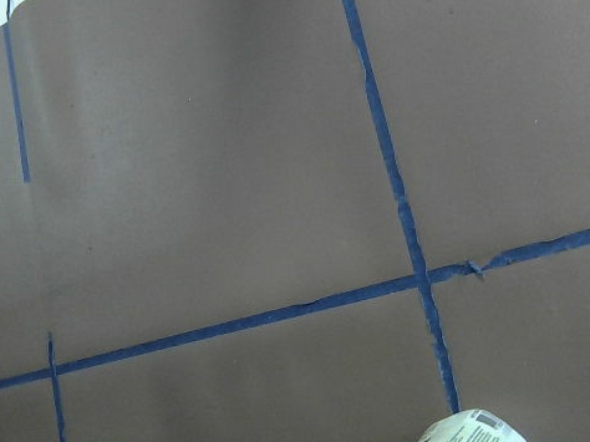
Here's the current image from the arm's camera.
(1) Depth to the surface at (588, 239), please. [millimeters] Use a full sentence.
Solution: The camera is separated from the surface at (588, 239) by 376 millimeters.
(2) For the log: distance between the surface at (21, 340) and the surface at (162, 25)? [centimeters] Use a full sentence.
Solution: The distance from the surface at (21, 340) to the surface at (162, 25) is 36.3 centimeters.
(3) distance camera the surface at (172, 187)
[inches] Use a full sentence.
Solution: The distance between the lens and the surface at (172, 187) is 21.3 inches.
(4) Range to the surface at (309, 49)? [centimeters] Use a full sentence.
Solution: The camera is separated from the surface at (309, 49) by 48.6 centimeters.
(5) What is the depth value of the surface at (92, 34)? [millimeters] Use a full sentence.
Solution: The surface at (92, 34) is at a depth of 608 millimeters.
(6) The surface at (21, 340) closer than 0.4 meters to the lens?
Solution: No
